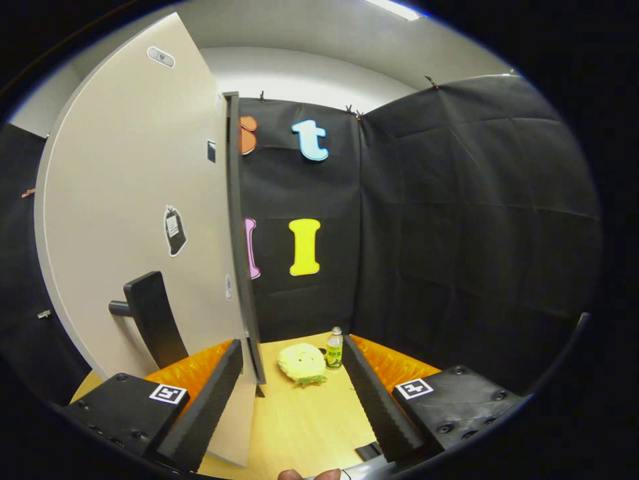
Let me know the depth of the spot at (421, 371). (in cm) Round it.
8 cm.
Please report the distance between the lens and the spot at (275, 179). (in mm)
1023 mm.
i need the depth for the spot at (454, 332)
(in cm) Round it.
68 cm.
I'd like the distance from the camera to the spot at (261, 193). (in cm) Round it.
100 cm.
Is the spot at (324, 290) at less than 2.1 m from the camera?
Yes.
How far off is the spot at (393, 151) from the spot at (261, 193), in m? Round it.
0.72 m.
